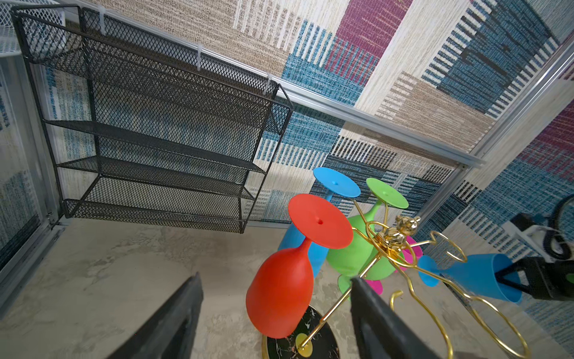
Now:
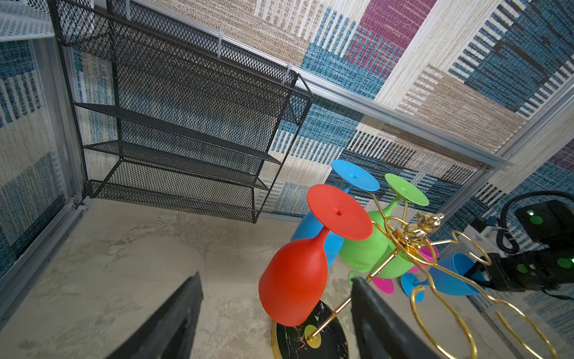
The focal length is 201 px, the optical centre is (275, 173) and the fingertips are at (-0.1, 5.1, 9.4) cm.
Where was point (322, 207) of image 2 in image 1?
[303, 218]
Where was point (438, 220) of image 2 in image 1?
[415, 223]
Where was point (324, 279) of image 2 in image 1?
[310, 288]
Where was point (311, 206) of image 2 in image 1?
[293, 218]
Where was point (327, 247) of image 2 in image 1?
[312, 255]
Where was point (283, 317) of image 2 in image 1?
[272, 329]
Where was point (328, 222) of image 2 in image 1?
[309, 232]
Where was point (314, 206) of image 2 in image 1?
[295, 217]
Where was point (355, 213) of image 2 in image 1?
[335, 221]
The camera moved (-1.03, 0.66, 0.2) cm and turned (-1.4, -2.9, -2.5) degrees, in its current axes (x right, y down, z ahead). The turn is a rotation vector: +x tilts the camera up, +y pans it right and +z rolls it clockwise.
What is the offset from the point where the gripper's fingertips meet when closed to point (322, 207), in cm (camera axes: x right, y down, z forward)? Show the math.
Match in image 1: (303, 218)
Lens distortion: small, but non-square pixels can throw off triangulation
Depth ≈ 21.2 cm
Right of the camera ≈ 4.9 cm
Down from the camera ≈ 3.4 cm
From the fingertips = (right, down, depth) - fingertips = (4.9, 3.4, 21.2) - (-0.1, 5.1, 9.4) = (5.0, -1.7, 11.8) cm
Is that point where the fingertips would close? no
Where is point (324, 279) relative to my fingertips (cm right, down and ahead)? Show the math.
Match in image 1: (310, 288)
Lens distortion: small, but non-square pixels can throw off triangulation
Depth ≈ 24.6 cm
Right of the camera ≈ 5.9 cm
Down from the camera ≈ 12.2 cm
From the fingertips = (right, down, depth) - fingertips = (5.9, 12.2, 24.6) - (-0.1, 5.1, 9.4) = (6.0, 7.1, 15.2) cm
Is that point where the fingertips would close? no
